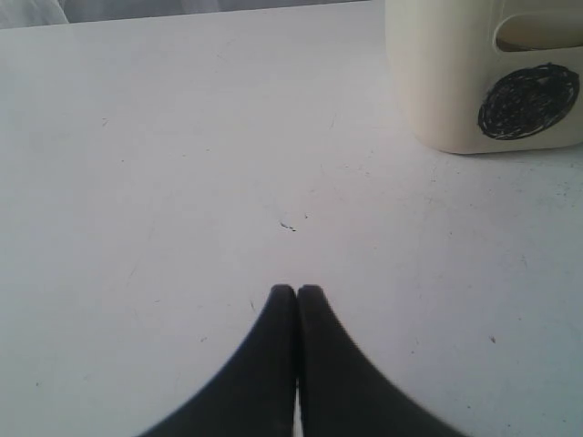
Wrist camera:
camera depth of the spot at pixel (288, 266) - 29.5 centimeters
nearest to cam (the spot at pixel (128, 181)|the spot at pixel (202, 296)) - the spot at pixel (202, 296)
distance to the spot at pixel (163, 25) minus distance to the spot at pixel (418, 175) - 29.6 centimeters
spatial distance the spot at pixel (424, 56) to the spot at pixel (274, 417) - 30.6 centimeters
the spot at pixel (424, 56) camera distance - 32.2 centimeters
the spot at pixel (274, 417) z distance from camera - 6.3 centimeters
